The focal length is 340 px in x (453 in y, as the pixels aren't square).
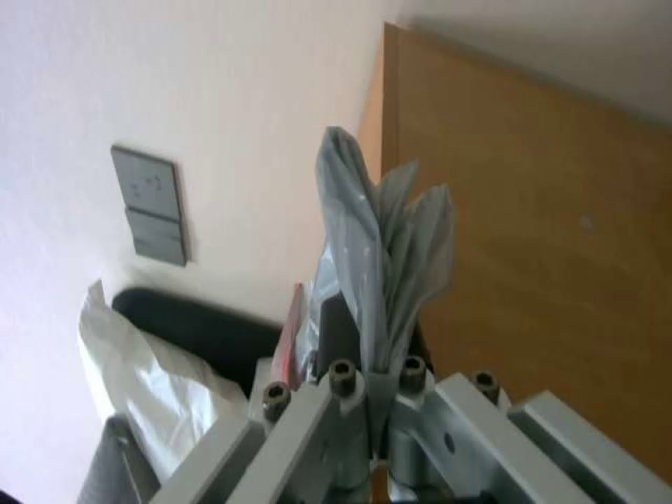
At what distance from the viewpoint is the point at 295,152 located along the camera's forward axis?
447mm

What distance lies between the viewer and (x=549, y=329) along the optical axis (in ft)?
0.618

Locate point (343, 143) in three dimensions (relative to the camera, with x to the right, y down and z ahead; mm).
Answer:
(2, -26, 105)

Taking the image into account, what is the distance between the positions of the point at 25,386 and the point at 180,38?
109.0cm

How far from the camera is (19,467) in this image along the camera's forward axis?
1206mm

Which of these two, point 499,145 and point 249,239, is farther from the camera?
point 249,239

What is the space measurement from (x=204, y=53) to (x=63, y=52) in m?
0.176

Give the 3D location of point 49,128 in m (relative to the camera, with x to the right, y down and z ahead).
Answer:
(-0.398, -0.131, 0.466)

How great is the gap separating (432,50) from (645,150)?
0.735ft

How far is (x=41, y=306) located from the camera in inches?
29.27

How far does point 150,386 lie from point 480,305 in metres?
0.622

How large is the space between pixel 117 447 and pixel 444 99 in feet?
2.200

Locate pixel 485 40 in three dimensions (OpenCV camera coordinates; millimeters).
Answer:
(150, -162, 341)

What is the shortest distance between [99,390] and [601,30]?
82.4 cm

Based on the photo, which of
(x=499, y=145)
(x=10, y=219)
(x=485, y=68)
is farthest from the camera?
(x=10, y=219)

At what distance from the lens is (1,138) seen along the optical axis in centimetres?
48.6

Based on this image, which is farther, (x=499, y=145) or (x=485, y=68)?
(x=485, y=68)

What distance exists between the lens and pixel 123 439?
0.602 meters

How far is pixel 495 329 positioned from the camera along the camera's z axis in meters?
0.179

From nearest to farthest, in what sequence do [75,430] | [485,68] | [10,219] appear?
[485,68], [10,219], [75,430]

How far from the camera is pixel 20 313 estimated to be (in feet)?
2.509

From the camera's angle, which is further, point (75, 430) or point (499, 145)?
point (75, 430)

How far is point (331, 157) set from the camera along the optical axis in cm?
10.4
